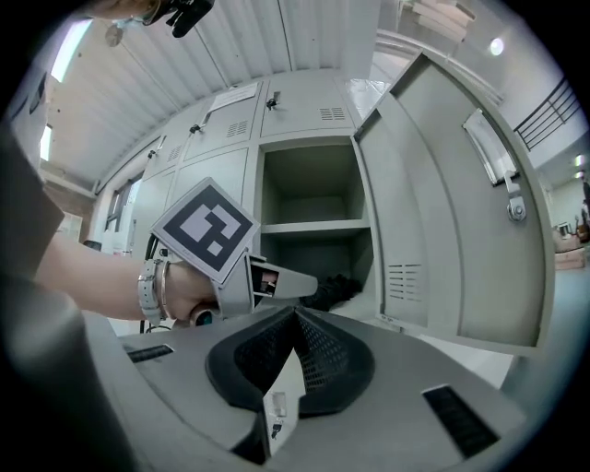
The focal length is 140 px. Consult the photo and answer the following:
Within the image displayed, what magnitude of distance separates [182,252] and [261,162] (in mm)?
318

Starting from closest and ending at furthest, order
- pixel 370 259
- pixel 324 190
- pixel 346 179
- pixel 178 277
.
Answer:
pixel 178 277 < pixel 370 259 < pixel 346 179 < pixel 324 190

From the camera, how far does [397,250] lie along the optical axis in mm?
206

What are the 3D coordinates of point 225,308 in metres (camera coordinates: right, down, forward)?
(-0.054, 0.057, 0.093)

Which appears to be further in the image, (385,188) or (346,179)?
(346,179)

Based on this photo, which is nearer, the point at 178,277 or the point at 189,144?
the point at 178,277

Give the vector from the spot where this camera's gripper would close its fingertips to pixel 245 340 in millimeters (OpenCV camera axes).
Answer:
(-17, -2, -51)

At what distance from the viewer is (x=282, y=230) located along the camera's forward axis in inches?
12.79

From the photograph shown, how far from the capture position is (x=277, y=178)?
19.47 inches

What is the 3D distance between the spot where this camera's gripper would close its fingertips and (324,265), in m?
0.553

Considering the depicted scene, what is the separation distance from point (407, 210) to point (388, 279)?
4.97 inches

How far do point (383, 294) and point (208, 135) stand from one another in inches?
26.07

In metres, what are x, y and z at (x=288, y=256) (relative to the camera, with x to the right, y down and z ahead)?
(-0.037, 0.108, 0.663)

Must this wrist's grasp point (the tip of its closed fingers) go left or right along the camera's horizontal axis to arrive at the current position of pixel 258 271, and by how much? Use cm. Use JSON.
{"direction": "left", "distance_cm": 3.1}

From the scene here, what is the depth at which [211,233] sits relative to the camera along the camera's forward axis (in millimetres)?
93

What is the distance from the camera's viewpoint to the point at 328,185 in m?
0.568

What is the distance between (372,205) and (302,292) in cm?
21.8

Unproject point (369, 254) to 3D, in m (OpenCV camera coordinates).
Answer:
(0.218, 0.061, 0.383)

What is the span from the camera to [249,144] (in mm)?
328

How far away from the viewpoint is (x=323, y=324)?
7.7 cm

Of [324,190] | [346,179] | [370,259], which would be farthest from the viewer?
[324,190]

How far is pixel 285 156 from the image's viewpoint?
1.218 feet

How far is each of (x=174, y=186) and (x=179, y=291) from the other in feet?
1.403

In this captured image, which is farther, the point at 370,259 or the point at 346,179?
the point at 346,179

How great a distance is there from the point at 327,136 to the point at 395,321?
41.7cm

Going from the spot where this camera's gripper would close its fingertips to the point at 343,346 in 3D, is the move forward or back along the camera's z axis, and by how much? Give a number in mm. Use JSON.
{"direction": "back", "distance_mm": 52}

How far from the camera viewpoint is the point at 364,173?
268mm
